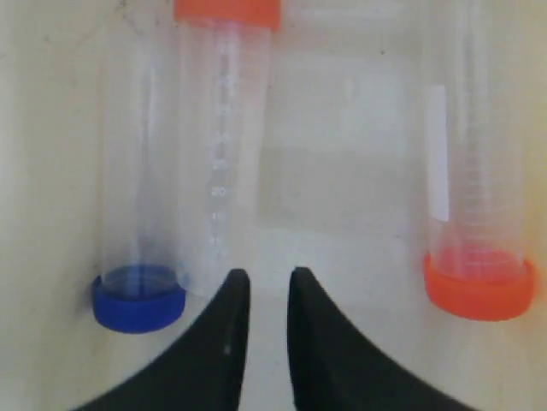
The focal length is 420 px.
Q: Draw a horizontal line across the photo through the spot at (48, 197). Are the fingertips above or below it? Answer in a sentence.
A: The fingertips appear below the spot at (48, 197) in the photo.
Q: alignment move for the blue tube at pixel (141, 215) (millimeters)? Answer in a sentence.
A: Slide 53 millimeters left and 1 millimeter up.
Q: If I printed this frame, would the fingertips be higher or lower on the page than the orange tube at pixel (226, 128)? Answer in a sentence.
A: The fingertips are lower in the frame.
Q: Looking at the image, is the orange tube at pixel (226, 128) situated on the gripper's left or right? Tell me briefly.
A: Easy: left.
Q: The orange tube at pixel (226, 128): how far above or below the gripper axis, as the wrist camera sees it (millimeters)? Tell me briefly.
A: Estimate: 36 millimeters up.
